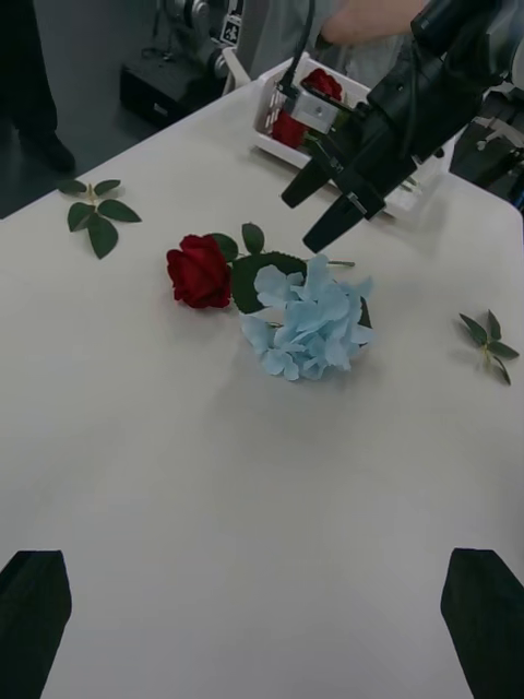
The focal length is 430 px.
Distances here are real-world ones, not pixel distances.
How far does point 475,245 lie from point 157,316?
66.1cm

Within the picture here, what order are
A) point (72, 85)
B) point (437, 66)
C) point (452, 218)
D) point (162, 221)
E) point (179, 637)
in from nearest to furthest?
point (179, 637) < point (437, 66) < point (162, 221) < point (452, 218) < point (72, 85)

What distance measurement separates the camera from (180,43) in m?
2.28

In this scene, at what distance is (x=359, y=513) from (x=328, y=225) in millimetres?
290

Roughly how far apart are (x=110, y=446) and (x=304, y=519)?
0.19 meters

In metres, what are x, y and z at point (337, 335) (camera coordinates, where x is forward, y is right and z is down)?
(0.443, 0.081, -0.014)

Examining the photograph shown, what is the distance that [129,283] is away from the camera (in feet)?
1.72

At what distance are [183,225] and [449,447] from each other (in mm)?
462

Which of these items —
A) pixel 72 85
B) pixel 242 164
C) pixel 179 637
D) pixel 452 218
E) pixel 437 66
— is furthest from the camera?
pixel 72 85

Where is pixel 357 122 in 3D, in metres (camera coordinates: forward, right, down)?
(0.398, 0.092, -0.213)

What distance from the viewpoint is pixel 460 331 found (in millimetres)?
655

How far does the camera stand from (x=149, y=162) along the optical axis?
693 mm

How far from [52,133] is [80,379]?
1.86m

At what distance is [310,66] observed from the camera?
2.937 feet

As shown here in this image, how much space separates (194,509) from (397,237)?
60.5 cm

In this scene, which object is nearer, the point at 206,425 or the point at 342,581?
the point at 342,581

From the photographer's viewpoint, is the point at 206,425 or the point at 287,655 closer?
the point at 287,655

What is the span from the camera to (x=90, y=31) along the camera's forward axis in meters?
2.76

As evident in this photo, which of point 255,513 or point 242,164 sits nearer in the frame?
point 255,513

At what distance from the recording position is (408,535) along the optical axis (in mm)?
425

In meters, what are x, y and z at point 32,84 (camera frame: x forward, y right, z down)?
(1.643, -0.882, -1.031)

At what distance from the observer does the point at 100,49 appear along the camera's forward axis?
2.64 meters

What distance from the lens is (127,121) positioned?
222.4cm
